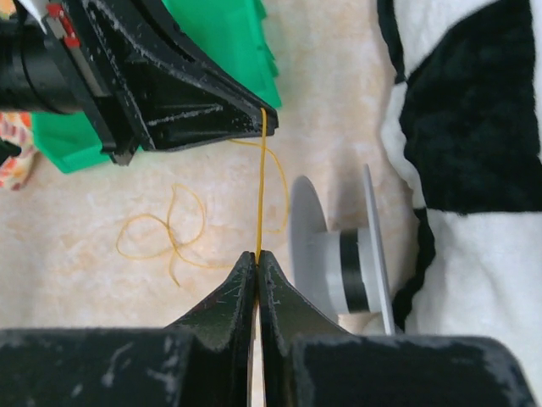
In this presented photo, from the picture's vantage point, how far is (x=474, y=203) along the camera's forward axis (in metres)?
0.273

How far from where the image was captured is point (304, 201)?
13.72 inches

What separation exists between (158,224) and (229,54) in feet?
0.880

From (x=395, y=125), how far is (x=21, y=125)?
59.4 cm

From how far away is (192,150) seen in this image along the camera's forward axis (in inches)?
21.12

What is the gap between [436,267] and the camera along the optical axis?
0.347m

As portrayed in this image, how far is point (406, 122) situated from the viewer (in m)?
0.366

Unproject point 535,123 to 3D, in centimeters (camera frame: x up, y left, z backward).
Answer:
(5.4, -17.9, -24.7)

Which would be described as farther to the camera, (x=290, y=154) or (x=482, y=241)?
(x=290, y=154)

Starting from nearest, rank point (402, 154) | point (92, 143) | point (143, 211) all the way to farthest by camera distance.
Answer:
point (402, 154), point (143, 211), point (92, 143)

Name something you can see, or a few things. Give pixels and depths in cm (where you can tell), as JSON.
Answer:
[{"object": "cable", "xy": [261, 186]}, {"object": "table", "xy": [35, 297], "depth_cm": 60.8}, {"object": "spool", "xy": [336, 255], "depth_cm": 32.9}]

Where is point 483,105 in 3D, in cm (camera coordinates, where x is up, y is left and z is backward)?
(7.2, -15.7, -27.0)

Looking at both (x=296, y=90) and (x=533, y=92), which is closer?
(x=533, y=92)

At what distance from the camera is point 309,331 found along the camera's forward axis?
0.074m

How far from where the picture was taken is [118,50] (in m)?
0.192

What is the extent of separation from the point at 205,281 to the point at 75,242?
242mm

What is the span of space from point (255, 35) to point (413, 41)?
182 millimetres

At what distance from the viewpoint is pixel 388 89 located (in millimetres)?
459
